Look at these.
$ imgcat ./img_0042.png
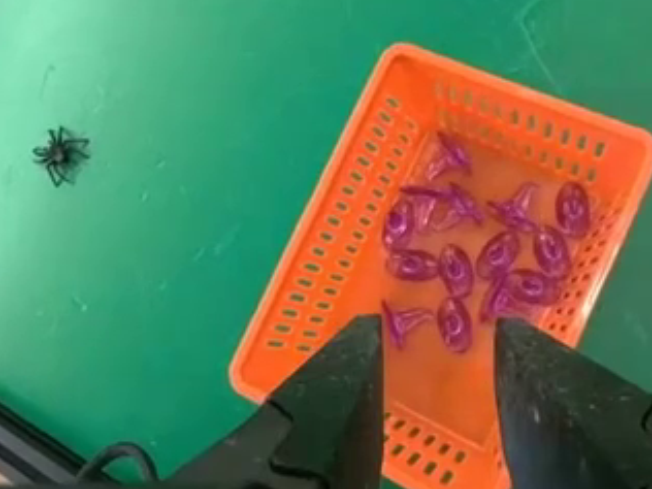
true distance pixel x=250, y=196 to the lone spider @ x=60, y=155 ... 118mm
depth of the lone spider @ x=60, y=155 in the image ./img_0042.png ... 379mm
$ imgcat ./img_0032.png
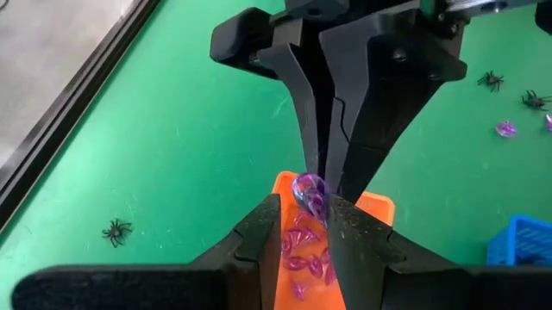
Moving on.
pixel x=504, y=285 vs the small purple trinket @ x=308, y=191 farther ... the small purple trinket @ x=308, y=191
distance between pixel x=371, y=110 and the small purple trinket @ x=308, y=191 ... 42mm
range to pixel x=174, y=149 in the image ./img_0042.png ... 357mm
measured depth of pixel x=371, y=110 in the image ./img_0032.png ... 102mm
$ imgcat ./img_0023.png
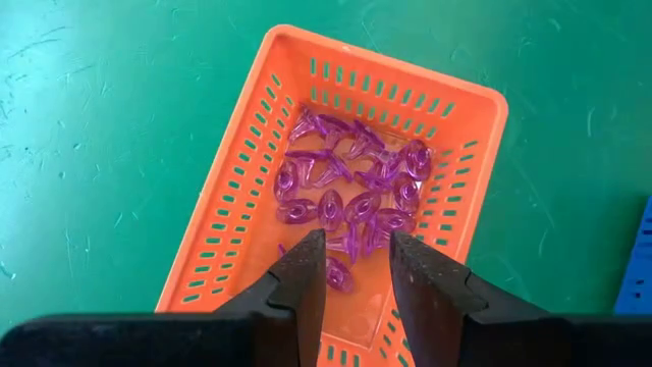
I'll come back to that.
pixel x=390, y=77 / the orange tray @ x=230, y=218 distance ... 103mm
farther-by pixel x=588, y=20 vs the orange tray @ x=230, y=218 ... 44mm
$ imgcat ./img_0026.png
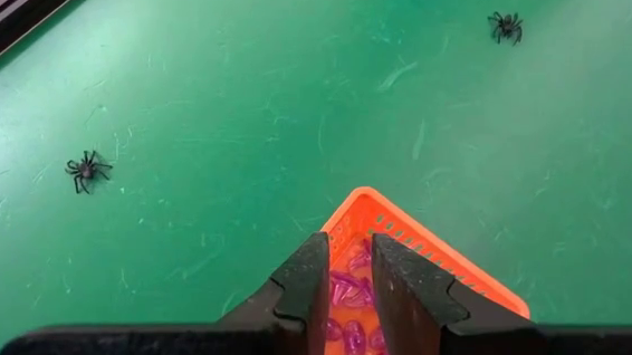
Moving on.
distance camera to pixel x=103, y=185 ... 267mm
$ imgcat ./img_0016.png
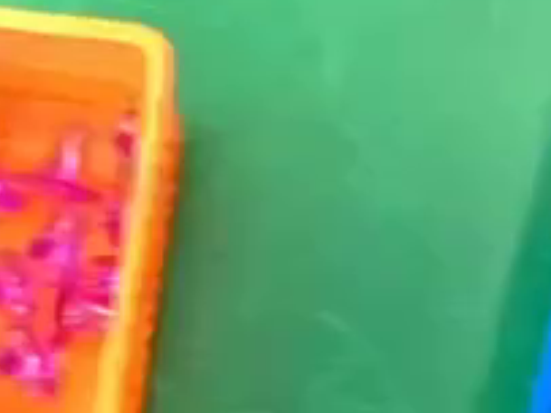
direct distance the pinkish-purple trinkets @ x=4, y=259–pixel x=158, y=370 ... 58mm
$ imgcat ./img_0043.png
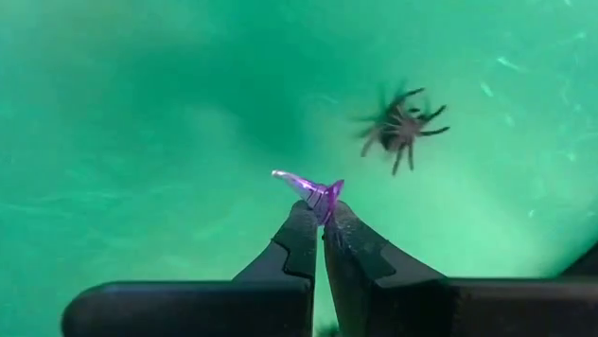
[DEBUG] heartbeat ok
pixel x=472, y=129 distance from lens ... 130mm
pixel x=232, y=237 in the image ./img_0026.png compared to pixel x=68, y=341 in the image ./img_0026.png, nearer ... pixel x=68, y=341 in the image ./img_0026.png
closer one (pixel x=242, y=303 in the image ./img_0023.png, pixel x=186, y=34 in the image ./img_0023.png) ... pixel x=242, y=303 in the image ./img_0023.png
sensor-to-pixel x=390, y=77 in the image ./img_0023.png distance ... 154mm
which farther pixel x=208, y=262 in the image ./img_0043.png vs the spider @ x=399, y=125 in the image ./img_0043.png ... pixel x=208, y=262 in the image ./img_0043.png
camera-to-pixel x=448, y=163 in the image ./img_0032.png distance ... 327mm
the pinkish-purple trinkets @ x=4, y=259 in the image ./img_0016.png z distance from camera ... 265mm
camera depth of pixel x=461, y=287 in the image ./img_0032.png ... 38mm
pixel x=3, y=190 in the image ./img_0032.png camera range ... 340mm
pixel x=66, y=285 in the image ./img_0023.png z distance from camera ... 196mm
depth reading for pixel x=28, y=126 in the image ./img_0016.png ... 267mm
